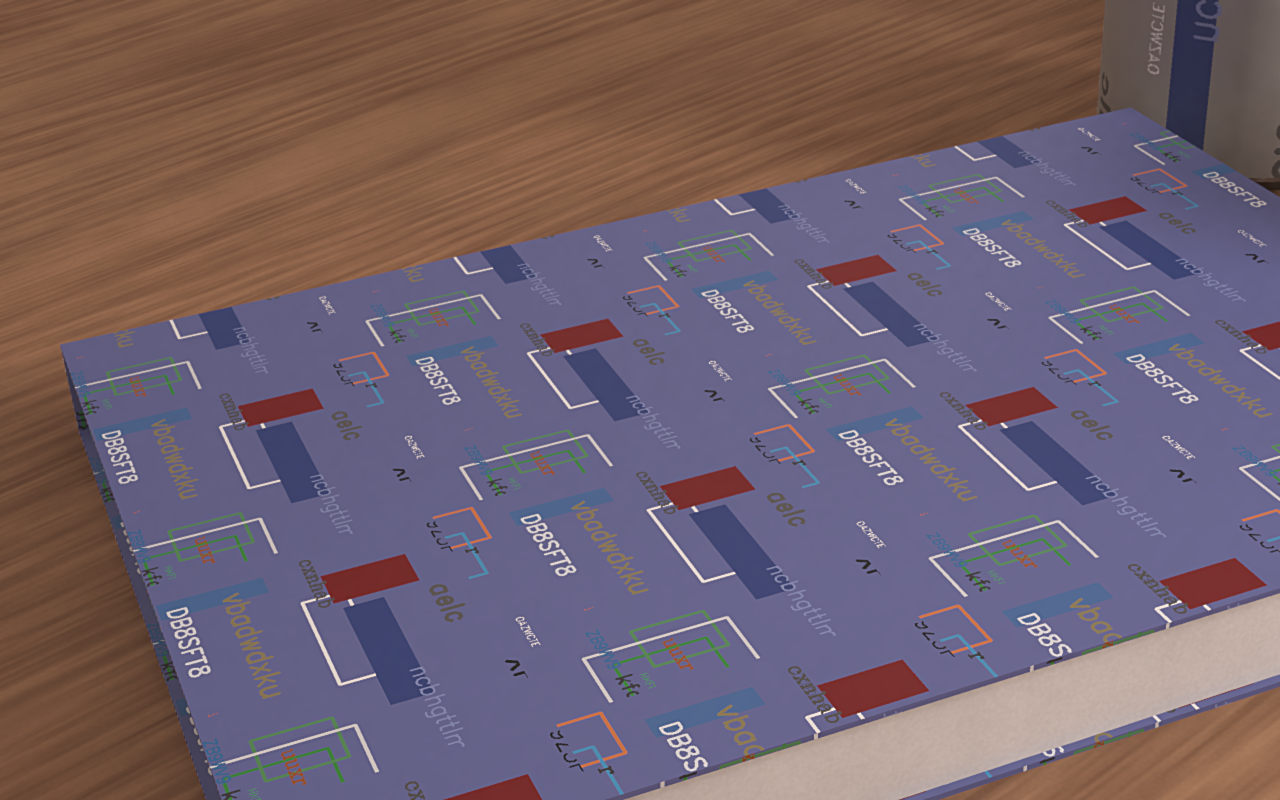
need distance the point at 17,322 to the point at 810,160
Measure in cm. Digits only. 18.6
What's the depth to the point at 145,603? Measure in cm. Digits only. 34.7
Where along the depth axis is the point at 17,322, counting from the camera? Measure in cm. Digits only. 43.8
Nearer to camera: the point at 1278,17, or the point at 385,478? point at 385,478
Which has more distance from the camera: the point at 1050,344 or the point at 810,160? point at 810,160
